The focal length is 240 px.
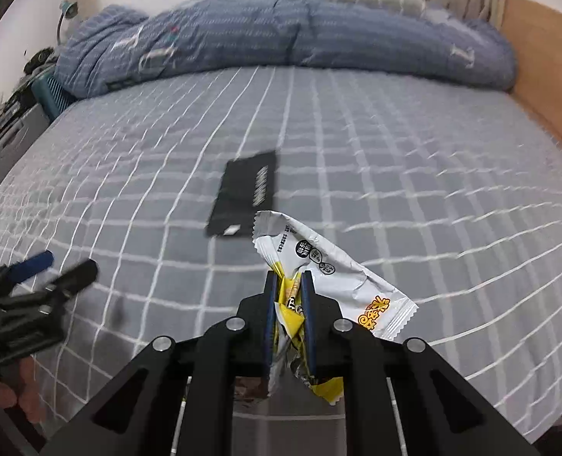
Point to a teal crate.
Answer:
[50, 94]

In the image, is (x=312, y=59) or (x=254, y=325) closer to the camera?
(x=254, y=325)

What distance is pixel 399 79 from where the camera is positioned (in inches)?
19.63

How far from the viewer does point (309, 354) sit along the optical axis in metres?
0.066

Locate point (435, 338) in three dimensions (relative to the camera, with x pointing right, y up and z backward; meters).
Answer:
(0.115, -0.085, -0.136)

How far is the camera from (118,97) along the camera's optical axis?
554mm

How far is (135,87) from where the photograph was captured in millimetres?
581

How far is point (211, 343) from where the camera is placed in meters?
0.065

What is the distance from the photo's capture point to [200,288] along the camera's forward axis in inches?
6.74

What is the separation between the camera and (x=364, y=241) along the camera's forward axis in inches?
7.50

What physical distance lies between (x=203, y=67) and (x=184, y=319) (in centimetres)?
68.1

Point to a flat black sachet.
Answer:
(246, 198)

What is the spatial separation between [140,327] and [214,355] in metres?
0.132

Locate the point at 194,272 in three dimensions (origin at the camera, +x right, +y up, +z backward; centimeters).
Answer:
(-6.9, -3.6, -18.0)

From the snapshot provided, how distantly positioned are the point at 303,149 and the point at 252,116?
0.132 m

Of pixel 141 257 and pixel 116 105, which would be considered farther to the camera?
pixel 116 105

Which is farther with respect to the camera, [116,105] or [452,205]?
[116,105]

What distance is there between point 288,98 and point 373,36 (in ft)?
1.155

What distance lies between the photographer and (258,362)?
0.203 ft
